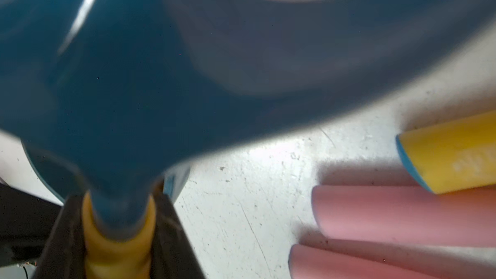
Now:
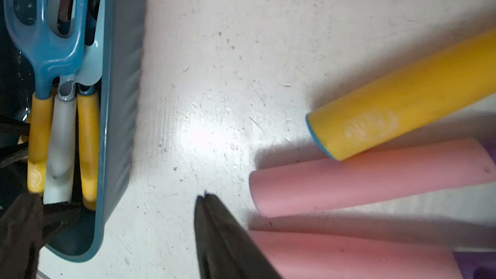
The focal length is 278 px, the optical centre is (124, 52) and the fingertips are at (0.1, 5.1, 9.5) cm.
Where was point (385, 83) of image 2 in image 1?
out of view
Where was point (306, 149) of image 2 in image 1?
[386, 171]
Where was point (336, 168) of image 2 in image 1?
[429, 200]
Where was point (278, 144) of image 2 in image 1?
[351, 161]
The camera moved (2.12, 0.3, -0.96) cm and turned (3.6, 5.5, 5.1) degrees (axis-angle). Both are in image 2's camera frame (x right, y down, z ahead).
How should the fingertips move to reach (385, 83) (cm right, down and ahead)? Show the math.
Match in image 1: out of view, so can't triangulate
Depth ≈ 13.3 cm
Right of the camera = (x − centre x) × depth / focal length = (385 − 124) × 13.3 / 278 = 12.5 cm
Down from the camera = (y − centre y) × depth / focal length = (83 − 52) × 13.3 / 278 = 1.5 cm
Offset = (right, down, depth) − fingertips = (12.5, 1.5, 13.3) − (0.1, 5.1, 9.5) = (12.4, -3.6, 3.8) cm
Between the fingers? no
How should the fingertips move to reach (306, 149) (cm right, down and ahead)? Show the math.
Match in image 1: (386, 171)
Lens distortion: small
Without the rotation = (386, 171) rotated by (-3.6, -5.5, -5.1) degrees = (355, 160)
Disparity in x = 355 − 306 = 49 px
Pixels from centre = 355 − 124 = 231 px
Depth = (focal length × move right − pixels from centre × move ahead) / disparity = (278 × 2.12 − 231 × (-0.96)) / 49 = (589.36 − (-221.76)) / 49 = 811.12 / 49 = 16.6 cm
Right of the camera ≈ 10.9 cm
Down from the camera ≈ 5.4 cm
Offset = (right, down, depth) − fingertips = (10.9, 5.4, 16.6) − (0.1, 5.1, 9.5) = (10.8, 0.3, 7.1) cm
Between the fingers? no
